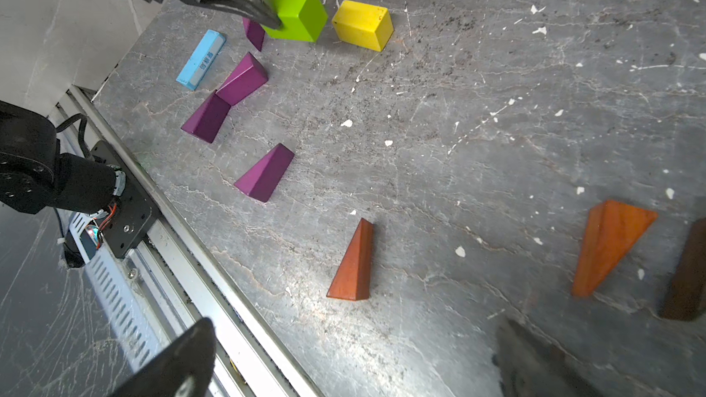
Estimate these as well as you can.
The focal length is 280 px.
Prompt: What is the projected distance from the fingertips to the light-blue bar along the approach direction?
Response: ~359mm.

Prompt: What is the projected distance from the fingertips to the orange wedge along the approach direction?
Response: ~73mm.

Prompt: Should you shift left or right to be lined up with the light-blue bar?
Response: Left.

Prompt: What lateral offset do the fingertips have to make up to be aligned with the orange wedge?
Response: Right 150mm.

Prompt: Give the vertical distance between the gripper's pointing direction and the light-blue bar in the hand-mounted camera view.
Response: Up 40mm.

